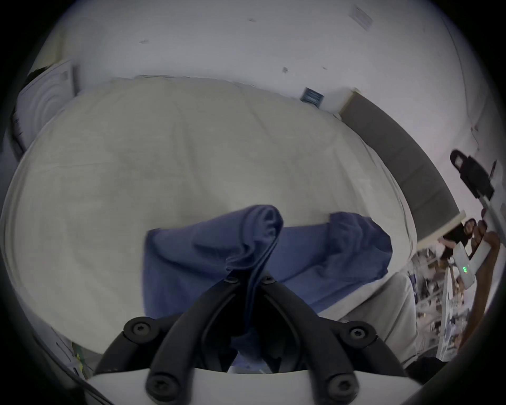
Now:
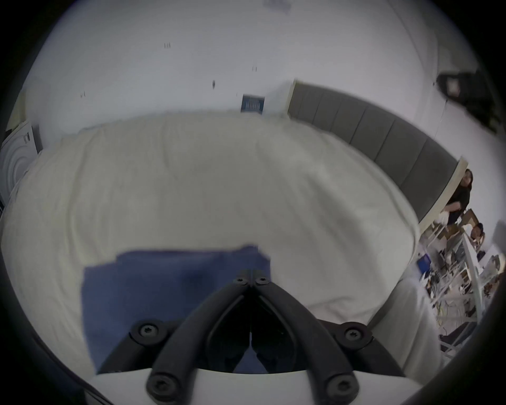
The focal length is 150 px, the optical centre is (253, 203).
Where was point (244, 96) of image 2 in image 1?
[307, 89]
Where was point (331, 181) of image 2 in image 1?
[373, 196]
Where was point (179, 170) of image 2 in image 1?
[291, 161]
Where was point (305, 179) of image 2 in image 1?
[360, 190]
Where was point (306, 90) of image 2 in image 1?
[362, 102]
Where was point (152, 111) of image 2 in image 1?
[218, 77]
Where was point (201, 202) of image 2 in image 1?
[314, 193]
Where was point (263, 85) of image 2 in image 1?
[326, 84]
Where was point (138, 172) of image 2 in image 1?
[259, 152]
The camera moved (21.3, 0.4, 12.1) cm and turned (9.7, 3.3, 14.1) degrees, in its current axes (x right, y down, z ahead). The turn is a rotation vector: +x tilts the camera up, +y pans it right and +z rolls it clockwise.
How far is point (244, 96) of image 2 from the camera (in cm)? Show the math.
Match in image 1: (307, 89)
Lens distortion: too large to triangulate
Estimated depth ≈ 91.1 cm
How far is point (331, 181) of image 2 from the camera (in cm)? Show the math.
Match in image 1: (373, 196)
Lens distortion: too large to triangulate
Estimated depth ≈ 37.7 cm
